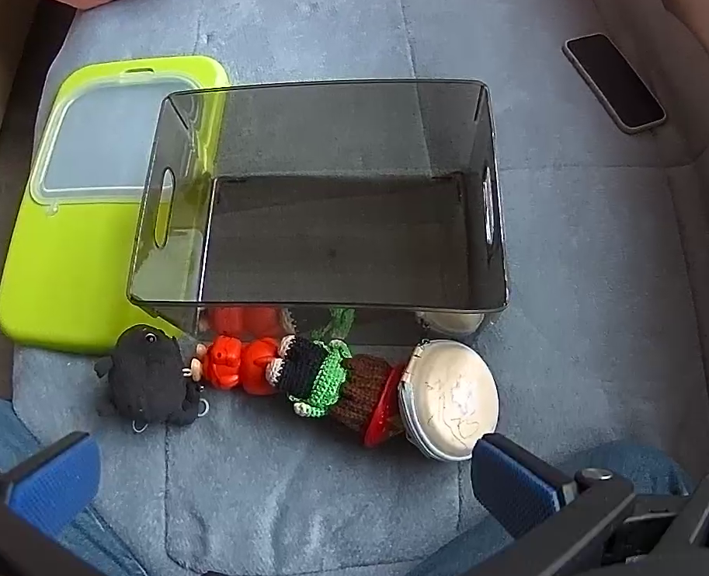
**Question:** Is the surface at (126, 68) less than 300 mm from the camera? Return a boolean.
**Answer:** False

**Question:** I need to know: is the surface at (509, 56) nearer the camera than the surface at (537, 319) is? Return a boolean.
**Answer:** False

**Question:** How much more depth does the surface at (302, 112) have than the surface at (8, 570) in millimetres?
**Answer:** About 472 mm.

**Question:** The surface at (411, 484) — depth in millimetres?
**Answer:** About 496 mm.

